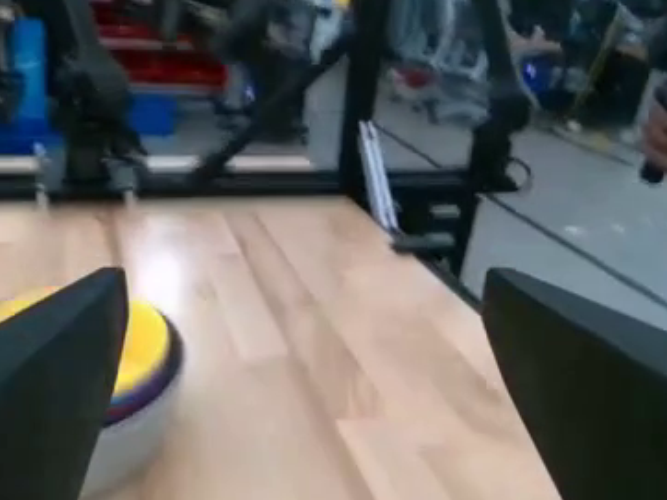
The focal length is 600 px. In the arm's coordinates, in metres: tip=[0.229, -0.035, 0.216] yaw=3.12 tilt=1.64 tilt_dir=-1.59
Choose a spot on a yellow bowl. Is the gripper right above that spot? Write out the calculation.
Yellow bowl: at (146, 336)
Where the gripper would land: below the picture
Gap right in the picture ≈ -0.070 m
Gap up in the picture ≈ 0.244 m
Picture right, in the arm's axes = (cos(yaw), sin(yaw)) = (cos(3.12), sin(3.12)) = (-1.000, 0.022)
Picture up, in the arm's axes = (-sin(yaw), cos(yaw)) = (-0.022, -1.000)
Move = gap right * picture right + gap up * picture up = -0.070 * (-1.000, 0.022) + 0.244 * (-0.022, -1.000) = (0.065, -0.246) m
Goal = tip + move = (0.229, -0.035) + (0.065, -0.246) = (0.294, -0.281) m
Distance to move = sqrt(0.065^2 + (-0.246)^2) = 0.254 m
Lined up (within 0.02 m)? 0.254 >= 0.02, so no
